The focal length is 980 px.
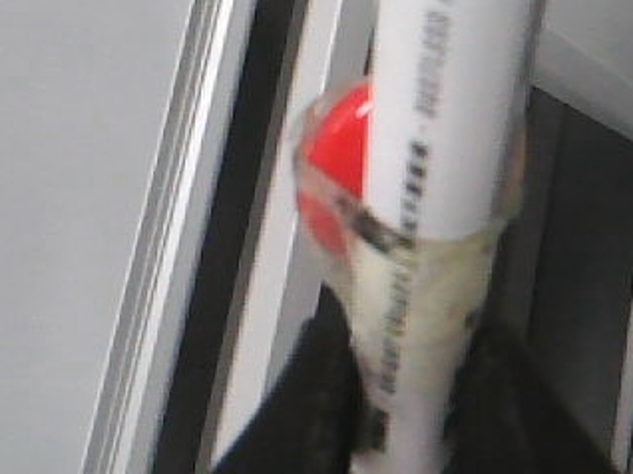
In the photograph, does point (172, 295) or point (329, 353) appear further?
point (172, 295)

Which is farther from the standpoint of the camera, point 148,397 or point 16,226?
point 148,397

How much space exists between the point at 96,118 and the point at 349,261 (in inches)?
6.04

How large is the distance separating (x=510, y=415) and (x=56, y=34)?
0.17 meters

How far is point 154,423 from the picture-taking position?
0.27 m

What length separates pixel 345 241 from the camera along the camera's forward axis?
106 mm

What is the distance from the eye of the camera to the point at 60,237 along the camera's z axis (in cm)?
24.3

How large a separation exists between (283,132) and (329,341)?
7.96 inches

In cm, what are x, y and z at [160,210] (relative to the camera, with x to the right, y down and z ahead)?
(-4.1, -0.7, 26.3)

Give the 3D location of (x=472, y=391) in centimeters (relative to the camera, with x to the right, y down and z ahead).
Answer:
(1.6, 1.5, 9.9)

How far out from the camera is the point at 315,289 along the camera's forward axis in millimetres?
314

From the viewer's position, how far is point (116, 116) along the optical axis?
9.82 inches

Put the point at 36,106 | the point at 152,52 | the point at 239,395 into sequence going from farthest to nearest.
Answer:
the point at 239,395 > the point at 152,52 > the point at 36,106

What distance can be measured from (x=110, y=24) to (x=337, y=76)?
8.4 cm

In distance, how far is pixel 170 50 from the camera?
0.26 meters

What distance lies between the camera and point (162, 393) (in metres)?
0.27

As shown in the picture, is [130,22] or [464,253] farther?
[130,22]

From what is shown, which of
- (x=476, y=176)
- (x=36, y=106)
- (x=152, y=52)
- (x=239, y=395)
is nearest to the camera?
(x=476, y=176)

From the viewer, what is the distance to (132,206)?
0.846ft

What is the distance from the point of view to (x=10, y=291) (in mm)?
236

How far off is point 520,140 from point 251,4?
0.625 ft

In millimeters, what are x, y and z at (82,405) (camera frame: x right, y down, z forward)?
(-57, 40, 257)

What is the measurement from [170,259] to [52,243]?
0.110 ft
